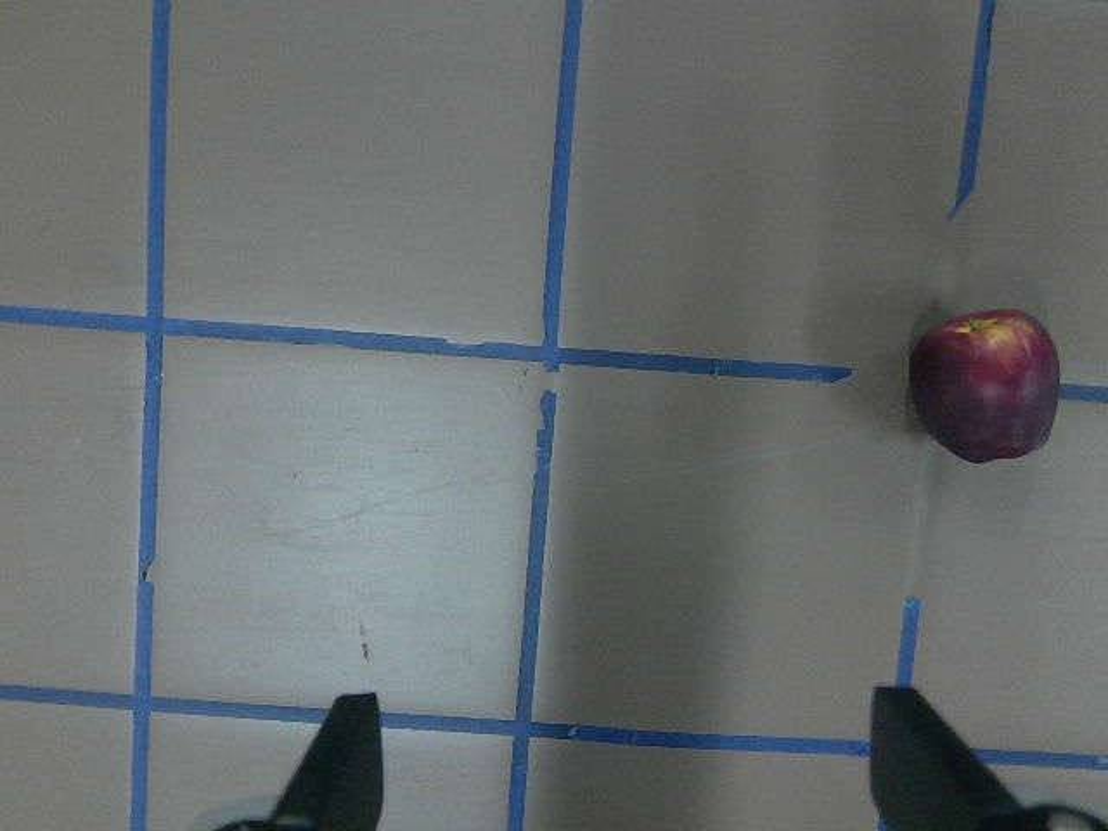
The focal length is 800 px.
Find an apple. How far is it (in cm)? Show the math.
Pixel: (982, 371)
Endpoints: (975, 312), (996, 458)
Size in pixels = sqrt((996 - 975)**2 + (458 - 312)**2) = 148 px
Physical size ~ 8.2 cm
Distance = focal length * physical size / size in pixels = 800 * 8.2 / 148 = 44.3 cm
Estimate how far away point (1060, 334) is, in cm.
49.4
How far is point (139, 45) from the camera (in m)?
0.466
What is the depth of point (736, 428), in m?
0.494
